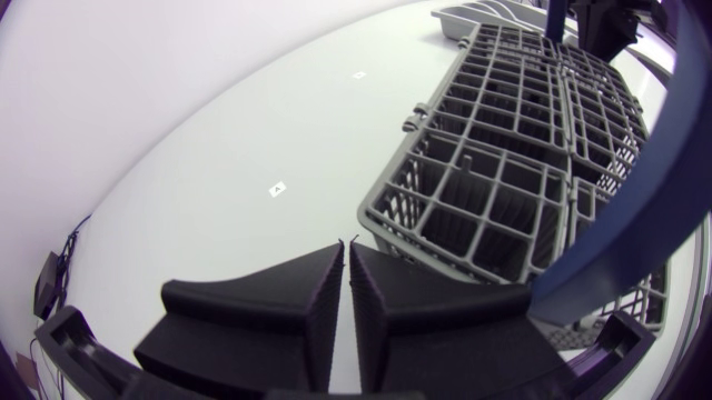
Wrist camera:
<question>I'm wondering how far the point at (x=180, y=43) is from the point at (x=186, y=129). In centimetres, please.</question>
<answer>18.9 cm.</answer>
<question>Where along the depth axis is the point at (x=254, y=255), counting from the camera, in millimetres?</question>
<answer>227 mm.</answer>
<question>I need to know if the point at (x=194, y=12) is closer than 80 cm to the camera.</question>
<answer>Yes.</answer>
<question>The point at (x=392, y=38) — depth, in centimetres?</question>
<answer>46.1 cm.</answer>
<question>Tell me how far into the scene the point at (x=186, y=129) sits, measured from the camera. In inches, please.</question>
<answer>17.5 in.</answer>
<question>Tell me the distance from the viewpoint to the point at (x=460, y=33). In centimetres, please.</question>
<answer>37.9 cm.</answer>
